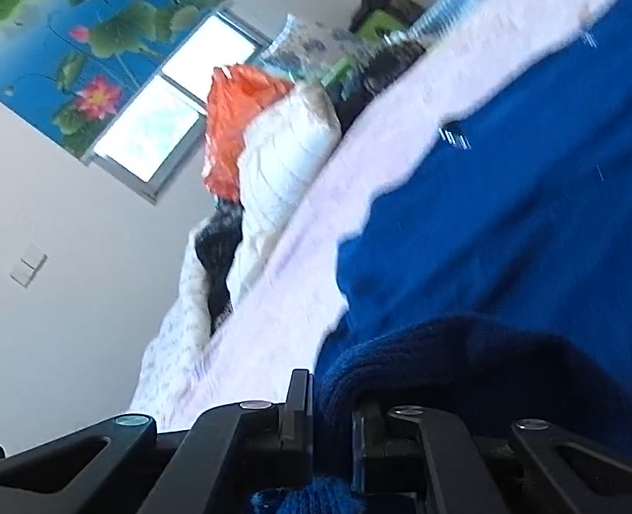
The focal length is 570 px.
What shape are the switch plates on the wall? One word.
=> Square
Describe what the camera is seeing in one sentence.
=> A black two-jaw gripper is holding the edge of a dark blue knit garment laid on a pale pink bed, with bedding, an orange bag and a window behind it.
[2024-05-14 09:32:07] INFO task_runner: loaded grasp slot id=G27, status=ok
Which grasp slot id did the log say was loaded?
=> The log says grasp slot G27 was loaded.
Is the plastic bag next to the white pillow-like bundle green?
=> No, the bag next to the white bundle is orange.
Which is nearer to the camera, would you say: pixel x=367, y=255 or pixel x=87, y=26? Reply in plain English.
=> Between pixel x=87, y=26 and pixel x=367, y=255, the nearer to the camera turns out to be pixel x=367, y=255.
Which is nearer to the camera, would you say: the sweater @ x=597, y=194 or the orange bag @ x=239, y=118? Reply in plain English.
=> Of the sweater @ x=597, y=194 and the orange bag @ x=239, y=118, the shallower in depth is the sweater.
